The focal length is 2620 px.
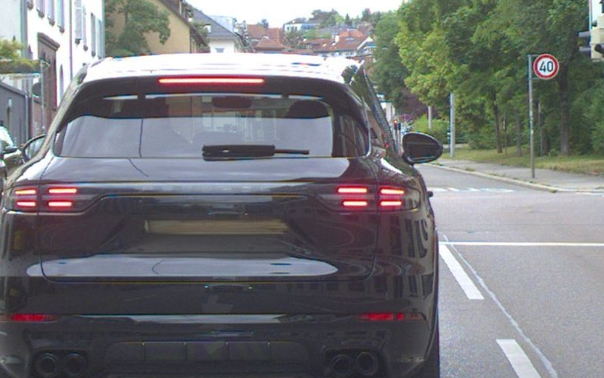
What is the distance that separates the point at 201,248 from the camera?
418 inches

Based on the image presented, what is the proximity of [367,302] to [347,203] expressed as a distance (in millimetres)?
415

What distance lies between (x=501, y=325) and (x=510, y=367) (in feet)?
8.60

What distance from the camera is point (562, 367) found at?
14.4 m

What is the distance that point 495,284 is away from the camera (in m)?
20.5

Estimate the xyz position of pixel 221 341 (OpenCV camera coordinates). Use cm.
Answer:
(-32, 61, 1053)

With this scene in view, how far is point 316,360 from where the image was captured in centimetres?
1063

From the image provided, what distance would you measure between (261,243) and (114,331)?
699 millimetres

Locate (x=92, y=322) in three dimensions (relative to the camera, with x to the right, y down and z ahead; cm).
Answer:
(-85, 54, 1071)

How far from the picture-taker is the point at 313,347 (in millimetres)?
10586

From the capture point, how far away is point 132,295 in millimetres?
10717

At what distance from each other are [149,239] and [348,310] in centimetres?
85

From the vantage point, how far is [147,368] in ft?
34.8

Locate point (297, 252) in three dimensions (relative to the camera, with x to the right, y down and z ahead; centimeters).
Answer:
(-2, 26, 1064)

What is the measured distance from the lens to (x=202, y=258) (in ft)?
34.8

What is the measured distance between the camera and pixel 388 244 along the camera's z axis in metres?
10.7
